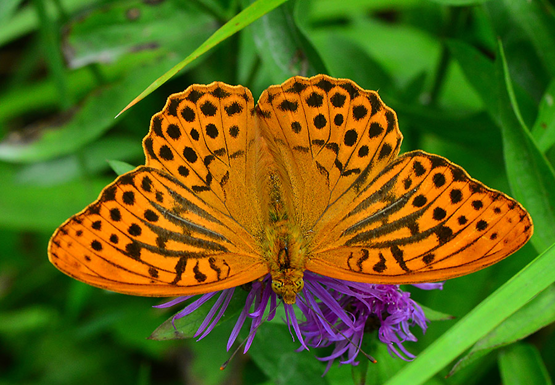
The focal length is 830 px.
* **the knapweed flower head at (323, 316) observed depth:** 11.3 cm.
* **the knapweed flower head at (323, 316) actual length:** 3.7 cm.
